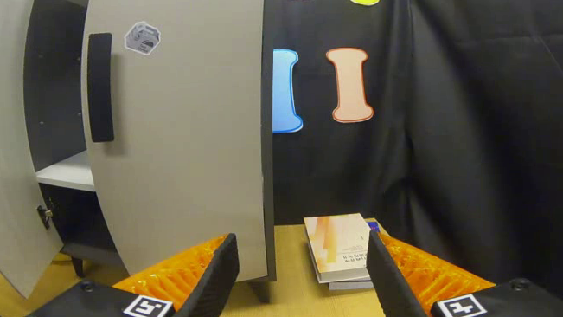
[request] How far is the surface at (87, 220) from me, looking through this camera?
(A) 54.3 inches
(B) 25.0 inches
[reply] (B) 25.0 inches
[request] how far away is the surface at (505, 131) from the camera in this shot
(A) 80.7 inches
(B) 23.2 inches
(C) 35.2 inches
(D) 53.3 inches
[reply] (B) 23.2 inches
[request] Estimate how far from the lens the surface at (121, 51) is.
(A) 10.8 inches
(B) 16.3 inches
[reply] (A) 10.8 inches
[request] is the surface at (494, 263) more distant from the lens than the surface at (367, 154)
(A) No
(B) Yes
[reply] (A) No
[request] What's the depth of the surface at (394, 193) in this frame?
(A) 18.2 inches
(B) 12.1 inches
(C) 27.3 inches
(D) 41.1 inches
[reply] (D) 41.1 inches
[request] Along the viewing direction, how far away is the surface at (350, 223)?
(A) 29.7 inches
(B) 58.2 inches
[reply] (A) 29.7 inches
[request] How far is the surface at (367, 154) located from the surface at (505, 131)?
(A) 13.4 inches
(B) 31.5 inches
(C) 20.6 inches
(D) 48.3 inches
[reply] (C) 20.6 inches
